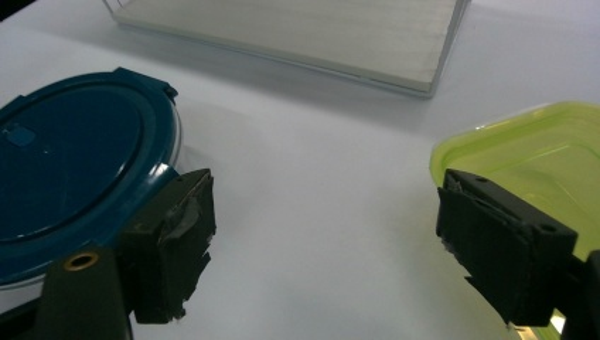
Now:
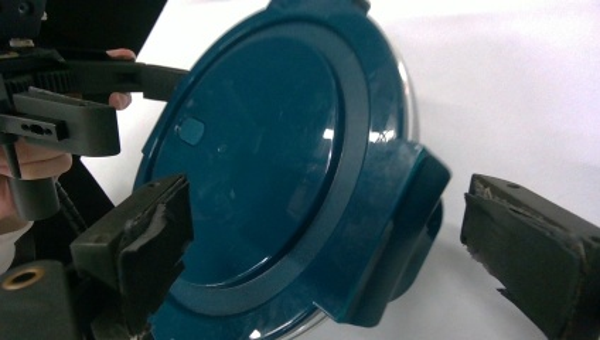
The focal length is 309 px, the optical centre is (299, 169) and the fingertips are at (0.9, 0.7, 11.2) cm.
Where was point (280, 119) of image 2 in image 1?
[98, 143]
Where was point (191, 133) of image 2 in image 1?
[20, 138]
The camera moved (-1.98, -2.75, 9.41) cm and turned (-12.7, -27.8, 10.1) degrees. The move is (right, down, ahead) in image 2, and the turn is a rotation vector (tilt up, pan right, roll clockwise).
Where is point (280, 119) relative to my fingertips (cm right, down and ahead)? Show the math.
Same point in image 1: (98, 143)
Lens distortion: small, but the parallax is too slight for a reliable depth
Estimated depth ≈ 11.2 cm
Right of the camera = (x − centre x) × depth / focal length = (280 − 299) × 11.2 / 309 = -0.7 cm
Down from the camera = (y − centre y) × depth / focal length = (119 − 169) × 11.2 / 309 = -1.8 cm
From the fingertips = (right, down, depth) − fingertips = (-0.7, -1.8, 11.2) − (0.9, 0.7, 11.2) = (-1.6, -2.5, 0.0) cm
Between the fingers? no
